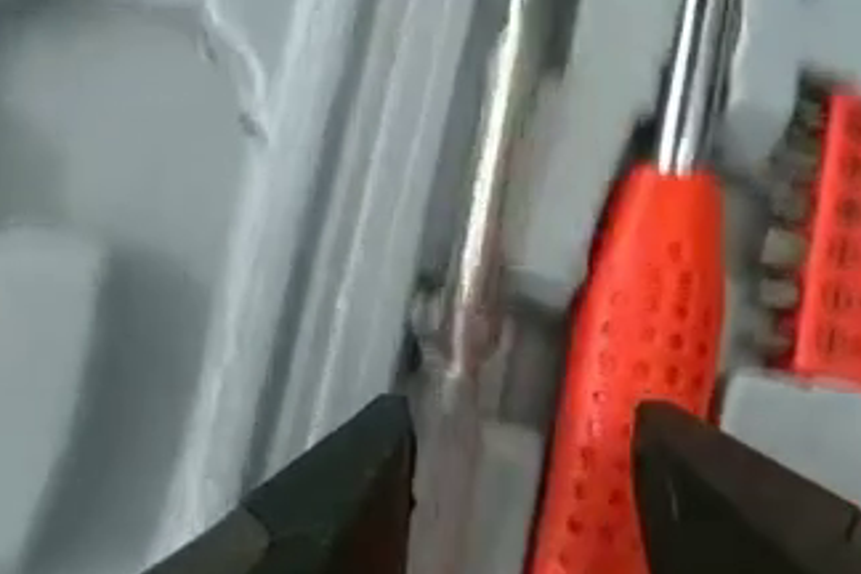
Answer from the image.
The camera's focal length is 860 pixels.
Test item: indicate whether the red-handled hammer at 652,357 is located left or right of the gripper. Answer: Right.
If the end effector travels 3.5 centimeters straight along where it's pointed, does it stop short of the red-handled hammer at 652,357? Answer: No.
